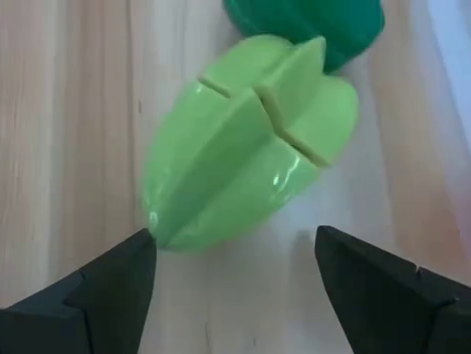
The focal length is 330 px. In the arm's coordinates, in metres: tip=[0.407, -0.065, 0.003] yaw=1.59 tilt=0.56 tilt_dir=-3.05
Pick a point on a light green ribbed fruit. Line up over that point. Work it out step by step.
Light green ribbed fruit: pixel (250, 141)
Spot straight below the gripper: (238, 237)
Error right in the picture ≈ 0.002 m
Error up in the picture ≈ 0.025 m
Picture right, in the arm's axes = (cos(yaw), sin(yaw)) = (cos(1.59), sin(1.59)) = (-0.019, 1.000)
Picture up, in the arm's axes = (-sin(yaw), cos(yaw)) = (-1.000, -0.019)
Move = error right × picture right + error up × picture up = 0.002 × (-0.019, 1.000) + 0.025 × (-1.000, -0.019) = (-0.025, 0.002) m
Target = tip + move = (0.407, -0.065) + (-0.025, 0.002) = (0.382, -0.063) m
Distance to move = √((-0.025)² + 0.002²) = 0.025 m
Lined up before the move (within 0.02 m)? 0.025 ≥ 0.02, so no
